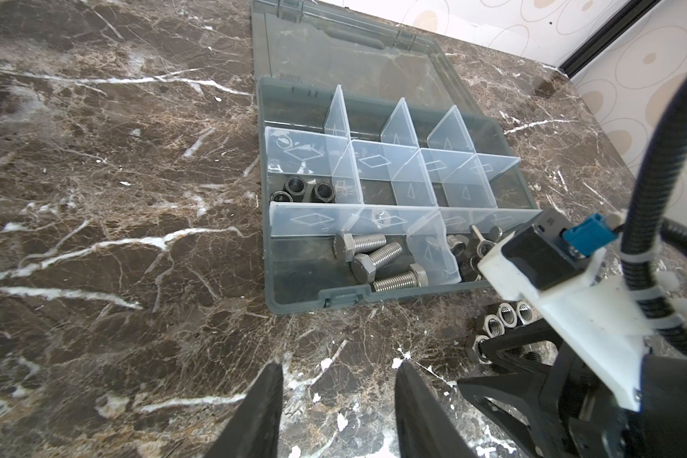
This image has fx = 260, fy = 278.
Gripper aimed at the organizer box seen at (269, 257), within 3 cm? no
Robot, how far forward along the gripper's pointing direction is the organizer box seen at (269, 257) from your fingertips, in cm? 9.0 cm
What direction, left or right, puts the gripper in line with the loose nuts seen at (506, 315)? right
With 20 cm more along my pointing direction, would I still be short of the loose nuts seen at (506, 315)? no
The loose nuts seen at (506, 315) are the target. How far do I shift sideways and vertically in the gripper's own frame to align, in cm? right: 18.0 cm, then down: 11.1 cm
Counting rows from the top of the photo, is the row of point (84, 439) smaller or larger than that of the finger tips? larger
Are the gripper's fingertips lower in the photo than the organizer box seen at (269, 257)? yes
